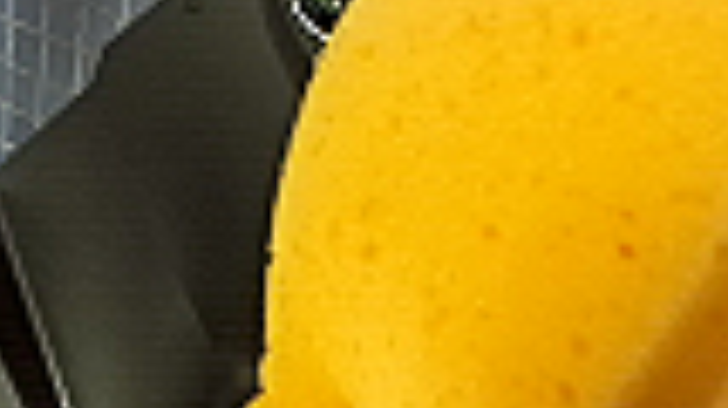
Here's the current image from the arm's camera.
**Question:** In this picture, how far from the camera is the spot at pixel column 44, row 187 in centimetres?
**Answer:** Approximately 44.0 cm.

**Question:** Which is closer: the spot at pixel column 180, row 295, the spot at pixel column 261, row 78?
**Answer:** The spot at pixel column 261, row 78.

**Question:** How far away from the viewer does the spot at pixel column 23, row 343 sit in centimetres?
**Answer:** Approximately 45.1 cm.

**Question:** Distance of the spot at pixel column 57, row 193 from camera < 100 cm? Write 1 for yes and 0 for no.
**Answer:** 1

